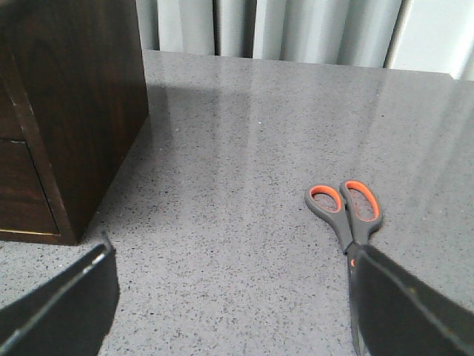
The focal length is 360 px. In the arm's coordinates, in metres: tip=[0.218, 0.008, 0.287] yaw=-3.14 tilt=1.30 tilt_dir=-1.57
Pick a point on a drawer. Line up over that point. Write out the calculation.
Drawer: pixel (25, 211)
Going straight down, the gripper lands: below the image
Error right in the image ≈ -0.182 m
Error up in the image ≈ 0.159 m
Image right, in the arm's axes = (cos(yaw), sin(yaw)) = (cos(-3.14), sin(-3.14)) = (-1.000, -0.002)
Image up, in the arm's axes = (-sin(yaw), cos(yaw)) = (0.002, -1.000)
Move = error right × image right + error up × image up = -0.182 × (-1.000, -0.002) + 0.159 × (0.002, -1.000) = (0.182, -0.159) m
Goal = tip + move = (0.218, 0.008) + (0.182, -0.159) = (0.400, -0.151) m
Length of the move = √(0.182² + (-0.159)²) = 0.242 m
Lined up before the move (within 0.02 m)? 0.242 ≥ 0.02, so no
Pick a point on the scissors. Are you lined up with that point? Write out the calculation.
Scissors: pixel (352, 229)
Going straight down, the gripper lands: below the image
Error right in the image ≈ 0.111 m
Error up in the image ≈ 0.176 m
Image right, in the arm's axes = (cos(yaw), sin(yaw)) = (cos(-3.14), sin(-3.14)) = (-1.000, -0.002)
Image up, in the arm's axes = (-sin(yaw), cos(yaw)) = (0.002, -1.000)
Move = error right × image right + error up × image up = 0.111 × (-1.000, -0.002) + 0.176 × (0.002, -1.000) = (-0.111, -0.176) m
Goal = tip + move = (0.218, 0.008) + (-0.111, -0.176) = (0.107, -0.168) m
Length of the move = √((-0.111)² + (-0.176)²) = 0.208 m
Lined up (within 0.02 m)? 0.208 ≥ 0.02, so no
